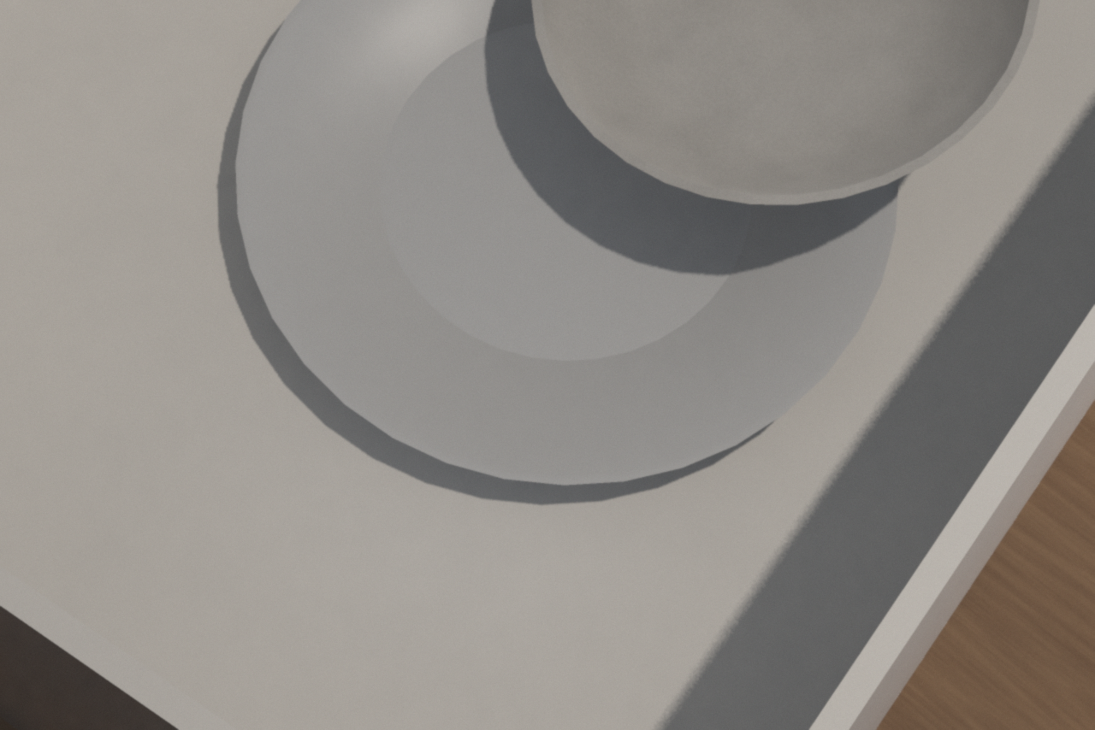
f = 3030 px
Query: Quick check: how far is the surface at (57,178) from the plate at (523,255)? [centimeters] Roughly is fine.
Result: 14 cm
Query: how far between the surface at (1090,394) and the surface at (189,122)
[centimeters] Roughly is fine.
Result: 28 cm
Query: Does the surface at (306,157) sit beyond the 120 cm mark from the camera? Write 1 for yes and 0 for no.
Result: 0
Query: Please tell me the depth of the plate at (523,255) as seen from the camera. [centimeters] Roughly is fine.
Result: 88 cm
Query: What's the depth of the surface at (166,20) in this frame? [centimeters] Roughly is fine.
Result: 91 cm
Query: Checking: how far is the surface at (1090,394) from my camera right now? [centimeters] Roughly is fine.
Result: 82 cm
